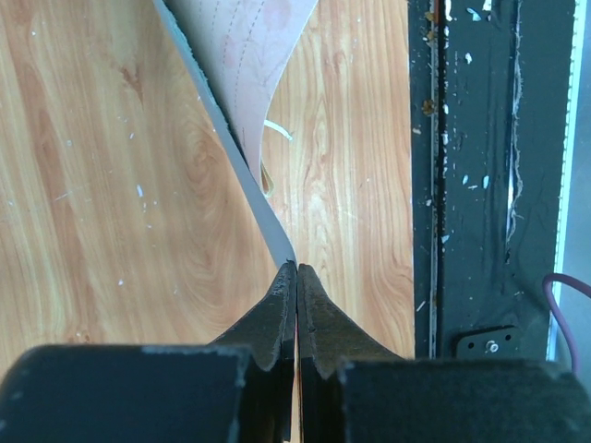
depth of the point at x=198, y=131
28.6 centimetres, roughly.

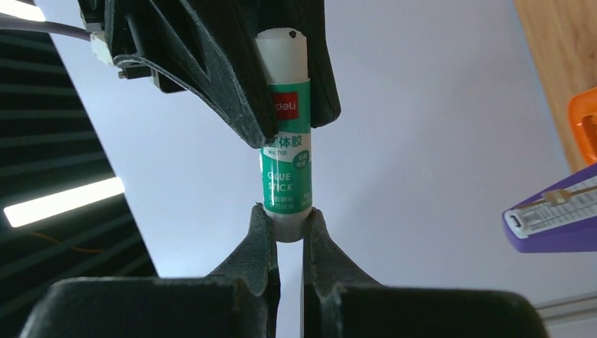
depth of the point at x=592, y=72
44.4 centimetres, roughly.

